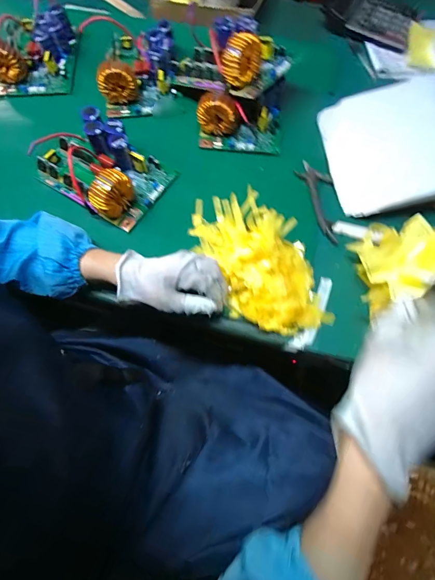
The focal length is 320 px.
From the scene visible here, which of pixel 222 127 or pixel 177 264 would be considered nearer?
pixel 177 264

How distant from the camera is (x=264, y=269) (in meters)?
0.415

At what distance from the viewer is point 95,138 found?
1.601 feet

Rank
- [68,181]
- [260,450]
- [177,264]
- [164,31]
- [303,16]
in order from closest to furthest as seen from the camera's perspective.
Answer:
[177,264] < [260,450] < [68,181] < [164,31] < [303,16]

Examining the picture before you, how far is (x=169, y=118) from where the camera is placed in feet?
1.862

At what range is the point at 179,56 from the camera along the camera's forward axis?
56.5cm

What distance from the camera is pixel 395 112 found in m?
0.526

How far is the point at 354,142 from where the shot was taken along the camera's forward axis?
57.9 centimetres

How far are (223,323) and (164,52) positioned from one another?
0.505 metres

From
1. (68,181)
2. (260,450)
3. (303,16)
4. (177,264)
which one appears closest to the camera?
(177,264)

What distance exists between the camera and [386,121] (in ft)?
1.767

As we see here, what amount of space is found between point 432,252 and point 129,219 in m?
0.410

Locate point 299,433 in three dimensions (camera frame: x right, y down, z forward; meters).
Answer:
(0.113, 0.198, 0.434)

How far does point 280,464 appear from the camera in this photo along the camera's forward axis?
404 mm

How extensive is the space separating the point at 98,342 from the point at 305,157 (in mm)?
448

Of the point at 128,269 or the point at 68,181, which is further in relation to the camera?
the point at 68,181

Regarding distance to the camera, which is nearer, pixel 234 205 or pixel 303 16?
pixel 234 205

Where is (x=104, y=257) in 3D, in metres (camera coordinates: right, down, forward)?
(-0.153, -0.045, 0.426)

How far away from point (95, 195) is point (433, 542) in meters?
1.007

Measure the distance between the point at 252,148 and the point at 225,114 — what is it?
68 millimetres

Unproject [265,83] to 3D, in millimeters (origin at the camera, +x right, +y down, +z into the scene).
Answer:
(76, -326, 498)

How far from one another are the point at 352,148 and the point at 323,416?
0.477 metres

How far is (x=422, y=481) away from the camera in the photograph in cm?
81.7
